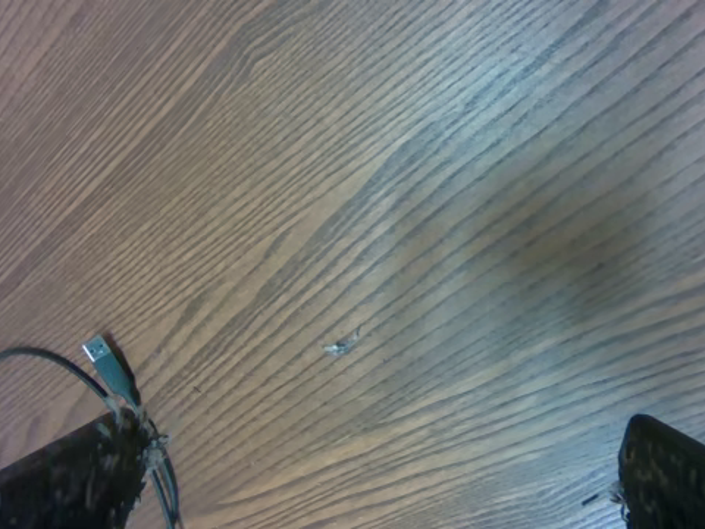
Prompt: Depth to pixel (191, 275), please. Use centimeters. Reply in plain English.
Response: Its depth is about 30.0 cm.

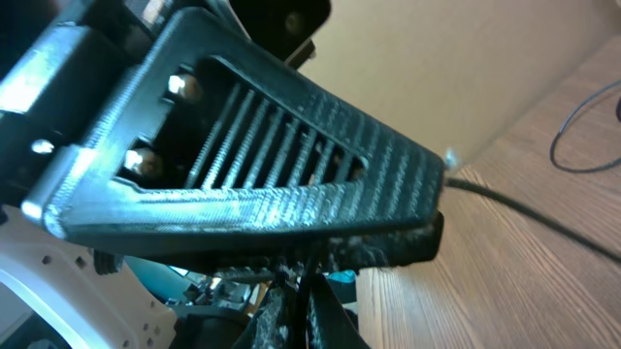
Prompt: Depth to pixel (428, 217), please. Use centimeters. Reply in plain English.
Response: Its depth is about 6.0 cm.

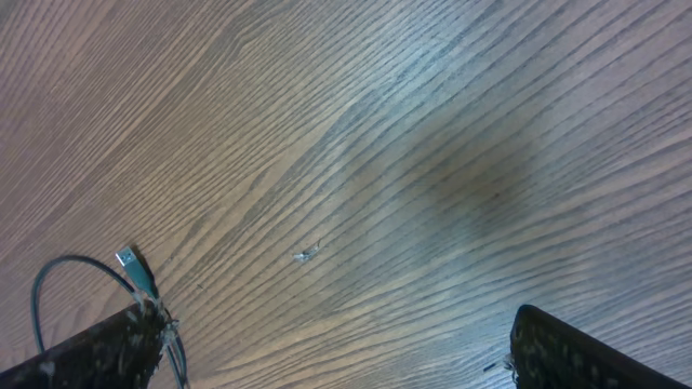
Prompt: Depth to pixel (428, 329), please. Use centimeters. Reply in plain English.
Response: Its depth is about 25.5 cm.

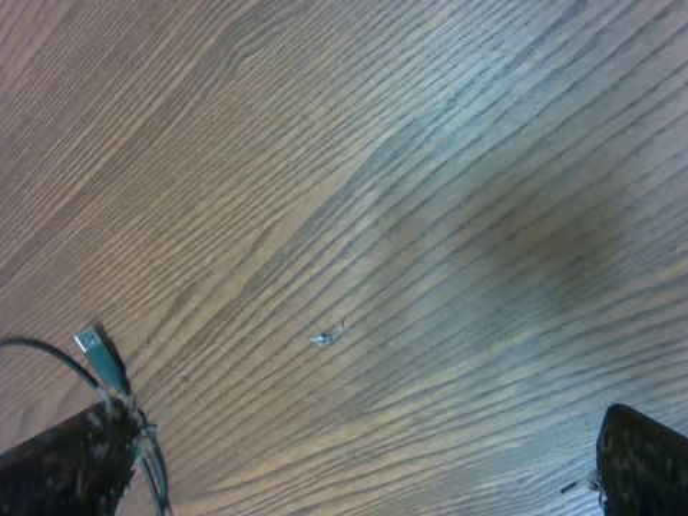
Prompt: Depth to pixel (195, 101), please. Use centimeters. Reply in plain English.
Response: Its depth is about 27.3 cm.

